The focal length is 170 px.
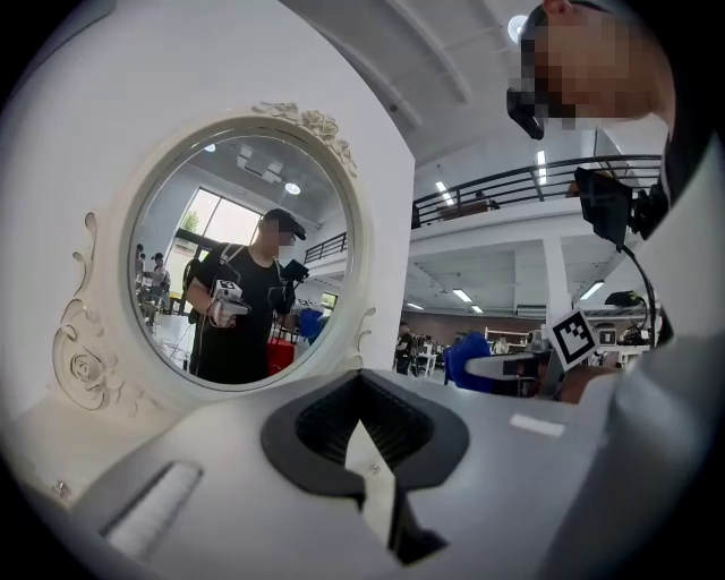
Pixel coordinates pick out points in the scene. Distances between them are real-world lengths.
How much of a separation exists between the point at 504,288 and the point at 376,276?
448.9 cm

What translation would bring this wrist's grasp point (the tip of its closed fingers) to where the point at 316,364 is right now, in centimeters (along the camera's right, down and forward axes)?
(-9.6, 10.9, 23.2)

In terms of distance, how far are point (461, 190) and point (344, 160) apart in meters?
3.38

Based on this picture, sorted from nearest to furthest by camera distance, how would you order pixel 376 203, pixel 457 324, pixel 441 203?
pixel 376 203
pixel 441 203
pixel 457 324

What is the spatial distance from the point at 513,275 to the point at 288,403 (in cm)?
421.9

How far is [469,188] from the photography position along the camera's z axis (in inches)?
100.71

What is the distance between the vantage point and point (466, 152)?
298.7 centimetres

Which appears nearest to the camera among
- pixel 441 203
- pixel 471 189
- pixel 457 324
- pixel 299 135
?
pixel 299 135

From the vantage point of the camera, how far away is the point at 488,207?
7.028 feet

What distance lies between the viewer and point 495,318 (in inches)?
171.06

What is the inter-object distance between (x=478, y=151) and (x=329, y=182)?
4.73 metres

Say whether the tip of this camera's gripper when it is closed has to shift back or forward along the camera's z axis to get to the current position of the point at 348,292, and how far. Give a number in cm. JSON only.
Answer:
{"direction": "forward", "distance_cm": 31.0}

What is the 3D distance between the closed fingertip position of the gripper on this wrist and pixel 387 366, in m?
0.48

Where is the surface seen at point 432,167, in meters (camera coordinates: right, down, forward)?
(1.908, -3.124, 3.696)

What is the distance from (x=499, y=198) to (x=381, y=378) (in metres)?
3.33

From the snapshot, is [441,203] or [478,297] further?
[478,297]

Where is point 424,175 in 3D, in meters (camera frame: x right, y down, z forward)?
(1.781, -3.052, 3.982)

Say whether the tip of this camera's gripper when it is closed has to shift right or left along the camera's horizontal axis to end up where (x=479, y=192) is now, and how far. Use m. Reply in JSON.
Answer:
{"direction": "right", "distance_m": 2.038}

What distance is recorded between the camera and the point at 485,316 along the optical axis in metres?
4.54

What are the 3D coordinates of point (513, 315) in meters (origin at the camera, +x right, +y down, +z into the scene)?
(4.563, 0.816, 3.995)

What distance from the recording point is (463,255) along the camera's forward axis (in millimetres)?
2411

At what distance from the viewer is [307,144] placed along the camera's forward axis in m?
0.35

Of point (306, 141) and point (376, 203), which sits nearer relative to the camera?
point (306, 141)

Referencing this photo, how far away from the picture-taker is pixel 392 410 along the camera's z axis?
73 millimetres

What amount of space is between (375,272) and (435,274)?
3.81m

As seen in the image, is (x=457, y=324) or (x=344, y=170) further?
(x=457, y=324)

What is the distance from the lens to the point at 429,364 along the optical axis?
466.0cm
